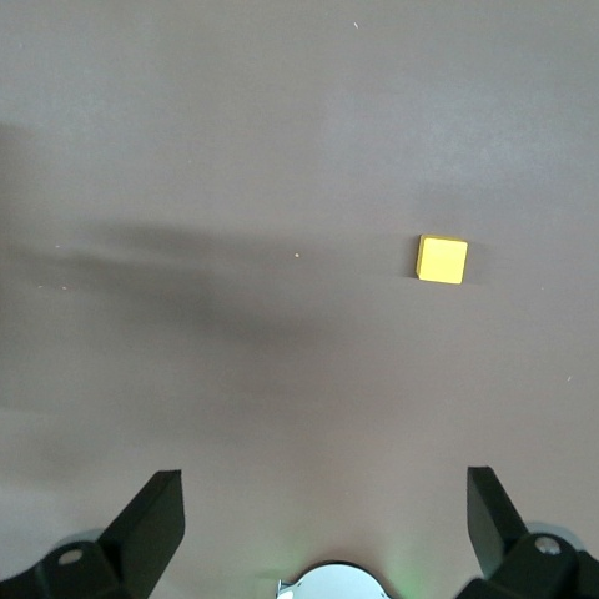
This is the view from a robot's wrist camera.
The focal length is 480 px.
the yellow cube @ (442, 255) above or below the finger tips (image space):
above
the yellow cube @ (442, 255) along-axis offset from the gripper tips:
40.0 centimetres
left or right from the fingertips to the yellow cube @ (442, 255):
right
